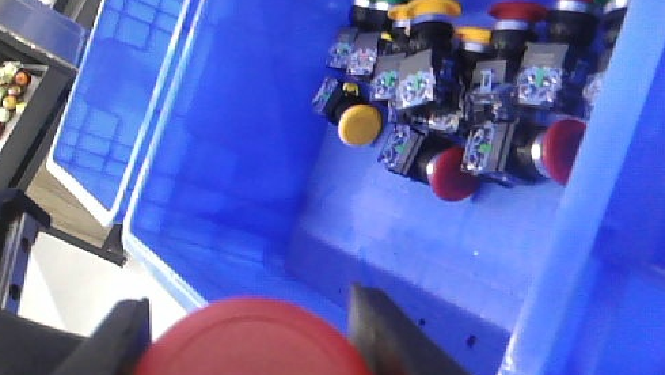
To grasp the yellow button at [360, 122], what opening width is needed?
approximately 1.5 inches
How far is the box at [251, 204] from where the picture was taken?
approximately 24.2 inches
